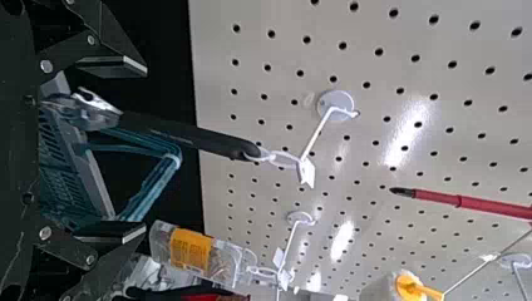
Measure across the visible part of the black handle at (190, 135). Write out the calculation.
Real span ≈ 1.7 cm
Opposite edges: (188, 145), (193, 126)
Apparent span = √((193 - 188)² + (145 - 126)²) = 20 px
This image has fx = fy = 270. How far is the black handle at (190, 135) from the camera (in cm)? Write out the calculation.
Depth = focal length · real span / apparent span = 270 · 1.7 / 20 = 22.9 cm
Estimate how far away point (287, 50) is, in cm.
22.7
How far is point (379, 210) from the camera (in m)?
0.33
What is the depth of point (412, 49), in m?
0.21
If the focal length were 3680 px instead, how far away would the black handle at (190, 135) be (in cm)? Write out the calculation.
Depth = focal length · real span / apparent span = 3680 · 1.7 / 20 = 312.8 cm
